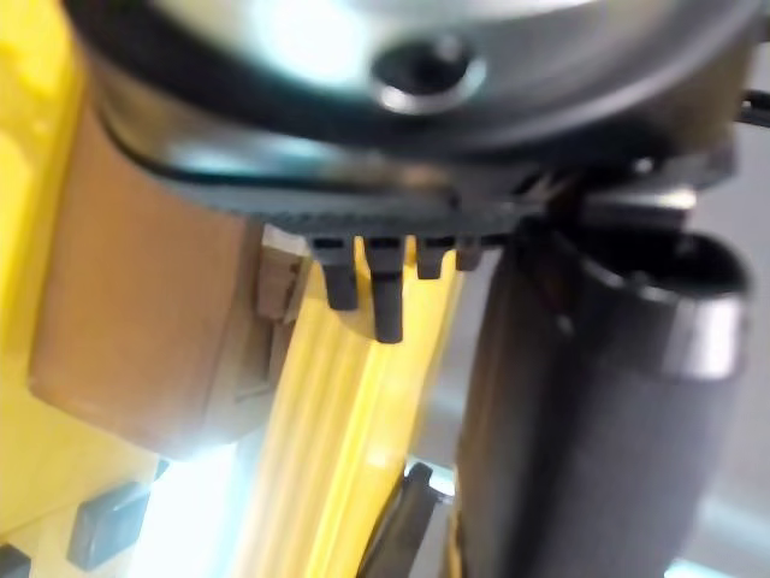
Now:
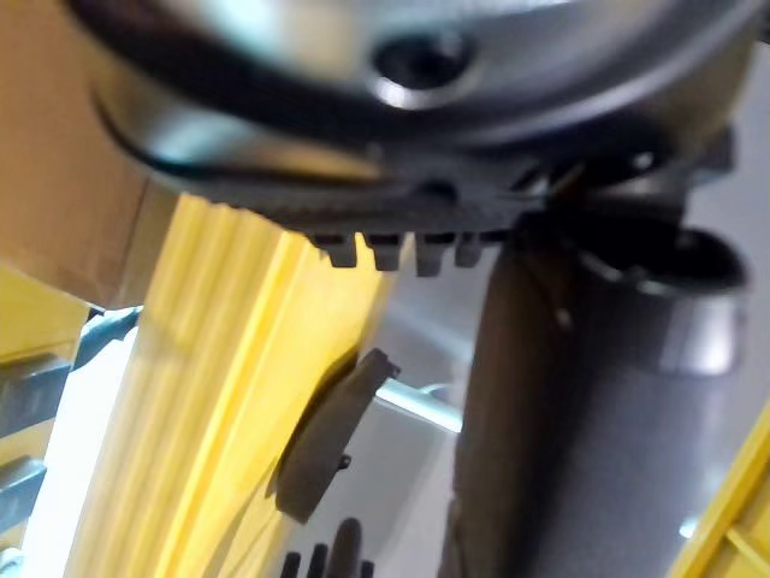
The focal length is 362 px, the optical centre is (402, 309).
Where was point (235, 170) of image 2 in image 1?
on the gripper
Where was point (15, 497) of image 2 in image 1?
out of view
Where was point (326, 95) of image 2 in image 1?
moved
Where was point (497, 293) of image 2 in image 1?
on the gripper
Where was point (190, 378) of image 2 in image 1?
out of view
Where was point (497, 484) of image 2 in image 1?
on the gripper
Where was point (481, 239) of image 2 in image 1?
on the gripper
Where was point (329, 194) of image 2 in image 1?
on the gripper
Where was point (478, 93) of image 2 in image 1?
moved
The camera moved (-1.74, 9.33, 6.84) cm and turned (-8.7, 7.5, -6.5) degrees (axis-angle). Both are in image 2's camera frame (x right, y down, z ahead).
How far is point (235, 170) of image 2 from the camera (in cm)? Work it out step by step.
Same point in image 1: it moves with the camera, so can't triangulate
Depth by eye: about 5.1 cm
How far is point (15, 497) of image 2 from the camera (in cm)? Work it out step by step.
Same point in image 1: out of view, so can't triangulate
Depth by eye: about 69.2 cm
